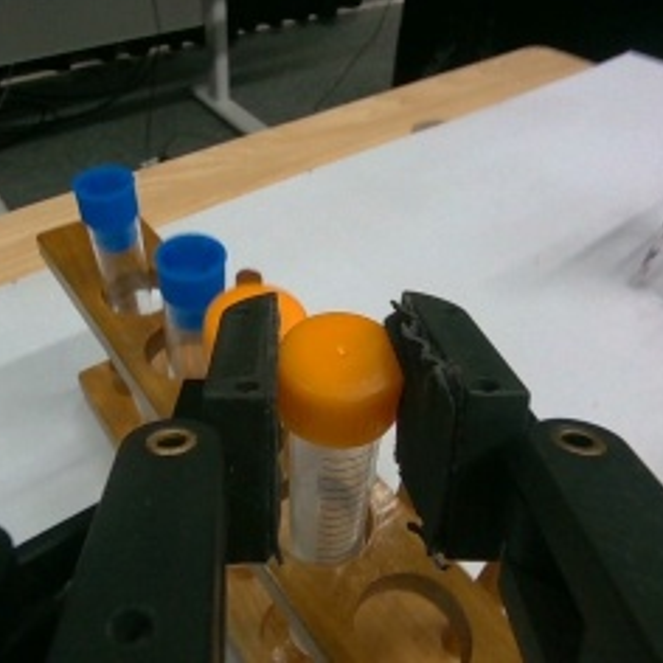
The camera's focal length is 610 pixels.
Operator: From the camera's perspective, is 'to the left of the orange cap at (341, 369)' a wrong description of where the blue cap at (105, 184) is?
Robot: No.
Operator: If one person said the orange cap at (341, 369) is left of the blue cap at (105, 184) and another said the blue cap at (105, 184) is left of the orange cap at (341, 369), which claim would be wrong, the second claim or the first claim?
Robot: The first claim.
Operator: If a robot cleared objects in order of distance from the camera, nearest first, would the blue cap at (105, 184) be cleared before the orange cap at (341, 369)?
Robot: No.
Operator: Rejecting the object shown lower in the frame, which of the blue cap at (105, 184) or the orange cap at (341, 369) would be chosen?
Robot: The blue cap.
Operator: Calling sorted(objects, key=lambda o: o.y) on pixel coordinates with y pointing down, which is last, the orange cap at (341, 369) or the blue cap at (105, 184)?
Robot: The orange cap.
